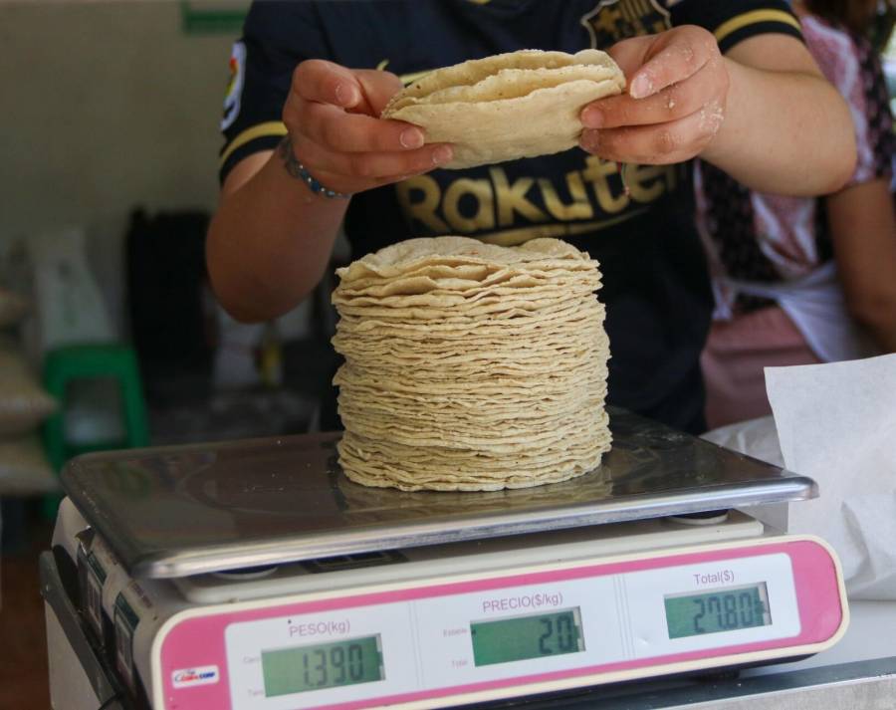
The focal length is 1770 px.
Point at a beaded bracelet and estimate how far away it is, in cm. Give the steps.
Position in the image: (304, 171)
Opposite edges: (278, 146), (346, 199)
Apparent size = sqrt((346 - 278)^2 + (199 - 146)^2) = 86 px
Actual size ≈ 5.7 cm
Distance from the camera = focal length * actual size / apparent size = 1770 * 5.7 / 86 = 117.3 cm
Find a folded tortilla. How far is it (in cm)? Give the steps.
Position in the image: (508, 104)
Opposite edges: (384, 118), (623, 82)
Apparent size = sqrt((623 - 384)^2 + (118 - 82)^2) = 242 px
Actual size ≈ 13.5 cm
Distance from the camera = focal length * actual size / apparent size = 1770 * 13.5 / 242 = 98.7 cm
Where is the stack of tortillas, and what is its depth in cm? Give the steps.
Position in the image: (472, 364)
Opposite edges: (336, 374), (607, 356)
Apparent size = sqrt((607 - 336)^2 + (374 - 356)^2) = 272 px
Actual size ≈ 15.7 cm
Distance from the camera = focal length * actual size / apparent size = 1770 * 15.7 / 272 = 102.2 cm
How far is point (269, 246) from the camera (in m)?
1.233
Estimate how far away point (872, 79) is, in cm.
167.9
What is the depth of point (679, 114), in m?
1.032
